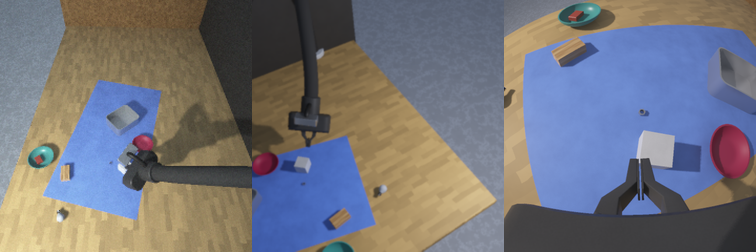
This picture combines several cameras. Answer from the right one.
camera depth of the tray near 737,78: 29.1 centimeters.
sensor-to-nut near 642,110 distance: 24.0 centimeters.
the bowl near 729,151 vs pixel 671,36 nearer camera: The bowl near 729,151.
